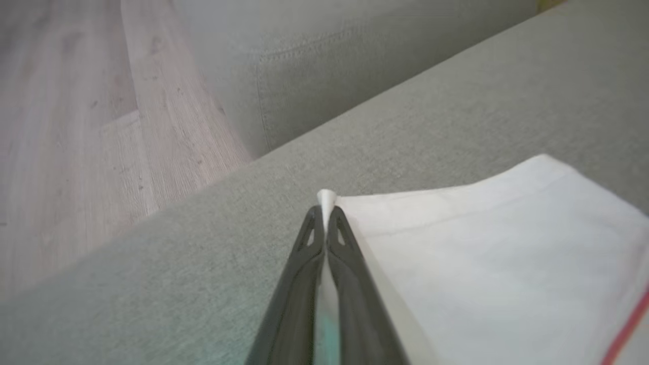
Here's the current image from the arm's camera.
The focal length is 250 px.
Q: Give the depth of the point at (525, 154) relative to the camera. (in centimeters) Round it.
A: Around 13 cm.
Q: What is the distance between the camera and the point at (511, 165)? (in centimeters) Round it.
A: Around 13 cm.
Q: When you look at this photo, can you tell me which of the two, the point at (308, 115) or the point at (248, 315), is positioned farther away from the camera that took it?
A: The point at (308, 115).
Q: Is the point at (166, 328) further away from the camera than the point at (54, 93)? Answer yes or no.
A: No.
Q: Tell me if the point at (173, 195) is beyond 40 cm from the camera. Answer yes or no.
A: Yes.
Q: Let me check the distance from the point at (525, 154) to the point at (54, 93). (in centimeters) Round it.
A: Around 142 cm.
